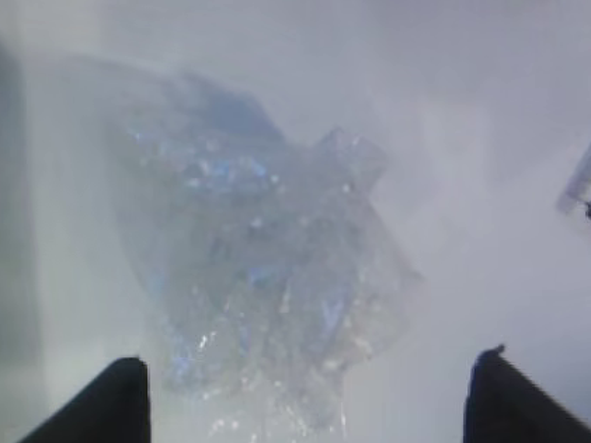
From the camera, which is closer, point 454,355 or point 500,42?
point 500,42

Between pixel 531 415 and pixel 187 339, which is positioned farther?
pixel 187 339

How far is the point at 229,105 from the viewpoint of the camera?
0.156 m

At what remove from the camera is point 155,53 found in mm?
150

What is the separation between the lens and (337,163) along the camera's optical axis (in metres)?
0.163

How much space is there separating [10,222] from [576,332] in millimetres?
146

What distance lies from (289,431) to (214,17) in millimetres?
106

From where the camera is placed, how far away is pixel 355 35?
155 mm

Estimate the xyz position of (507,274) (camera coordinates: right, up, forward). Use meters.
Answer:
(0.055, -0.014, 0.178)

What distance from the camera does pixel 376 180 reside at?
0.166 meters

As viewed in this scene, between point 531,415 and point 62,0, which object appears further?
point 62,0

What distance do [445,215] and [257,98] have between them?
55 millimetres

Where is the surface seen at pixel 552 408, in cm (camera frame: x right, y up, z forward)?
(3.6, -2.7, 9.9)

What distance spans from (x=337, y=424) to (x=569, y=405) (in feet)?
0.215

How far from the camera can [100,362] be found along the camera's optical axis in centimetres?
16.9

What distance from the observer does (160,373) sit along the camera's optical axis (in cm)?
17.2

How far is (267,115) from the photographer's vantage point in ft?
0.517
